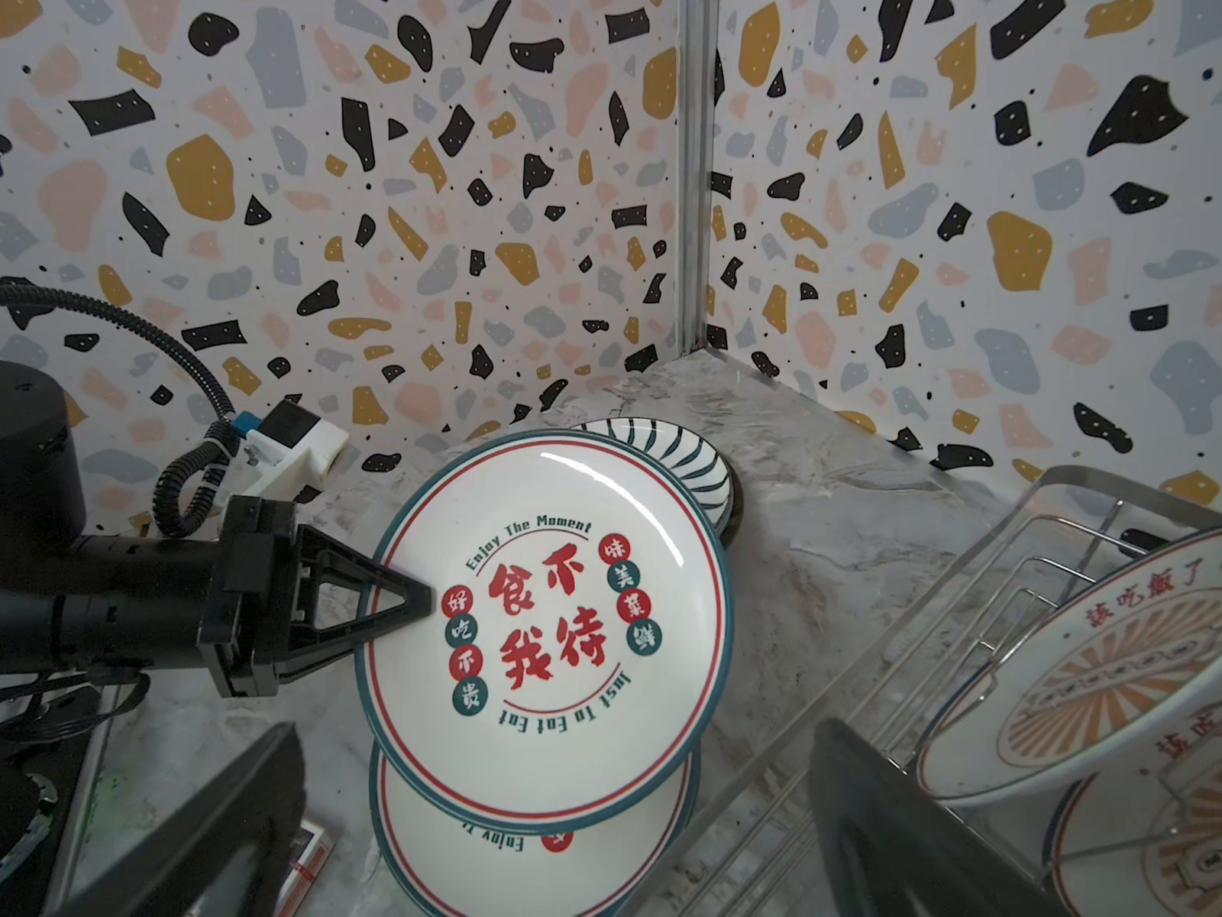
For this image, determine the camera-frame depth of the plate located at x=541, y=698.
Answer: About 0.262 metres.
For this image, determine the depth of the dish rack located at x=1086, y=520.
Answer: About 0.421 metres.
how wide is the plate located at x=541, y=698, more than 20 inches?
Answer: No.
